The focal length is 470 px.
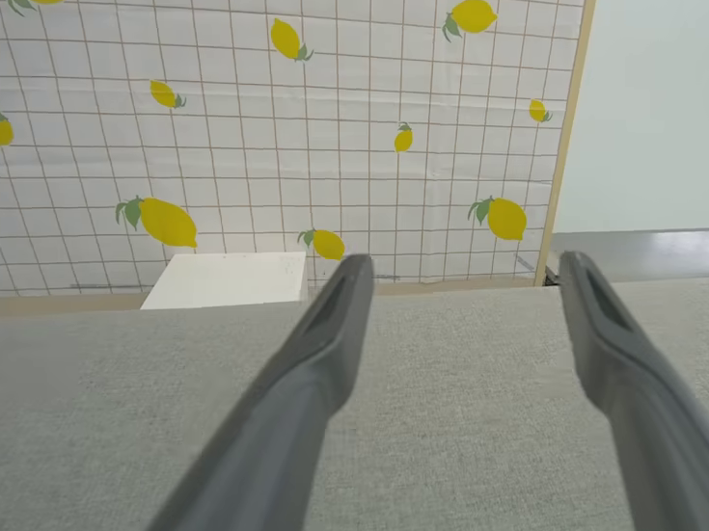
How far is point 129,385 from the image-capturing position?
29.5cm

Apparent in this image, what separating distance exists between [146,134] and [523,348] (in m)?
0.653

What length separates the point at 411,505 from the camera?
21.5 cm

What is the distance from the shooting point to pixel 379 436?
249 millimetres

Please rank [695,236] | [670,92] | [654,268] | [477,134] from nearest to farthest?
1. [477,134]
2. [670,92]
3. [654,268]
4. [695,236]

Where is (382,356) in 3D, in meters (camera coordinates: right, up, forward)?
(0.018, -0.056, 0.304)

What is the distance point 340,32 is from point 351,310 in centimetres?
67.3

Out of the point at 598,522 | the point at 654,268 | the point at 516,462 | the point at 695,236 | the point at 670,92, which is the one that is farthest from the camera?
the point at 695,236

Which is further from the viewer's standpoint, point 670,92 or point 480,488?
point 670,92

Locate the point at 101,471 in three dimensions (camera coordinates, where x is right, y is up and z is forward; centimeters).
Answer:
(-11.3, -9.3, 24.4)

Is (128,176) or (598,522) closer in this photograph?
(598,522)

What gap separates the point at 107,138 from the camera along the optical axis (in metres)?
0.748

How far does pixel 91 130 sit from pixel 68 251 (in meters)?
0.209

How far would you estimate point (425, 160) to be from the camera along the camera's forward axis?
0.771 m

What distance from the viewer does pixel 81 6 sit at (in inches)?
25.96

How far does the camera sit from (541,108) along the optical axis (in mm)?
726

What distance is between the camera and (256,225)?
82.5cm

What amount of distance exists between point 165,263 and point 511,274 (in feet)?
1.987

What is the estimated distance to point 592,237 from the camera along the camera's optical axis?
1.046m

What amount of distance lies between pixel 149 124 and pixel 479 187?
0.514 metres

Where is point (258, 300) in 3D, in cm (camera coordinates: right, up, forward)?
(-13.4, -4.7, 72.5)

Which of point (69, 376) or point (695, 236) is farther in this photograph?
point (695, 236)

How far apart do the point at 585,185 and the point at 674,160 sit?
0.737 feet
